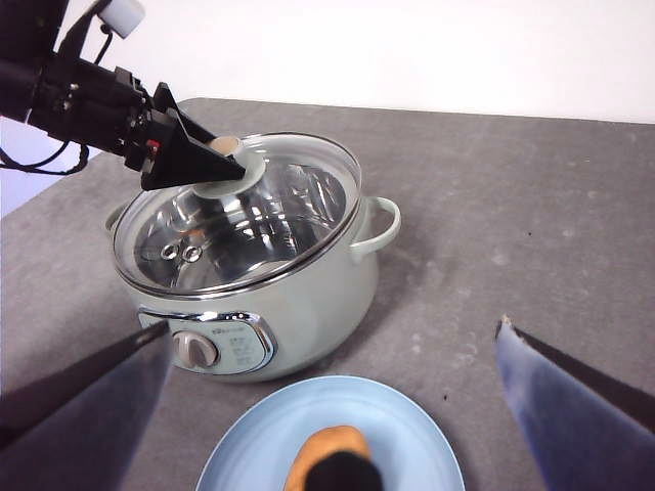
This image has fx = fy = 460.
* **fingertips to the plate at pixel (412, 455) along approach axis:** 16.5 cm
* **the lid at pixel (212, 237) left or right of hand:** Left
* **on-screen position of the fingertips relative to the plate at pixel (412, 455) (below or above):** Above
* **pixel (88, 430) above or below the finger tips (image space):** Below
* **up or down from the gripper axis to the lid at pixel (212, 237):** Down
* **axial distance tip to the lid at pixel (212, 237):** 36.4 cm
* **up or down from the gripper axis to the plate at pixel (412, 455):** Down
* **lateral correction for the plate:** Right
